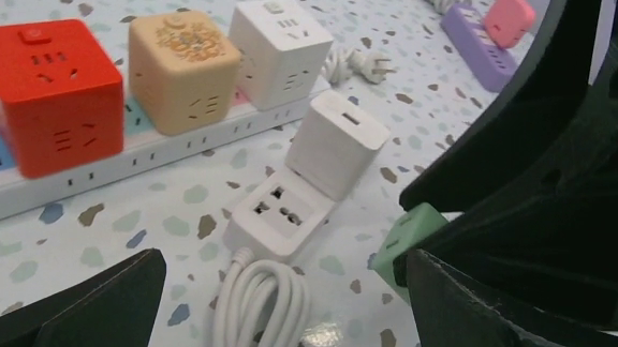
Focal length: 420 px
Query: Ranking the objects by how close they appear to the image's bottom edge, closest first, does the white power strip located at <118, 160> rank above the socket block located at <279, 213>?
Result: No
Query: If I'm facing the camera, should I look to my left or right of the tan cube located at <182, 69> to find the white cube located at <279, 36>?
Result: Left
Query: Suppose the tan cube located at <182, 69> and the socket block located at <279, 213> switched positions. On which side of the socket block located at <279, 213> would the tan cube located at <182, 69> then be, right or left?
Result: Right
Query: If a reach ended at the socket block located at <279, 213> instead of the red cube located at <48, 90>, which way must the arm go to fix it, right or left?
Result: Left
Query: If each object's y is its pixel distance from the top edge of the image, which is nearer zero, the socket block located at <279, 213> or the tan cube located at <182, 69>?
Result: The tan cube
Query: Which side of the red cube located at <48, 90> is the midpoint between the red cube located at <48, 90> and the white cube located at <279, 36>, right or left?
Result: Right
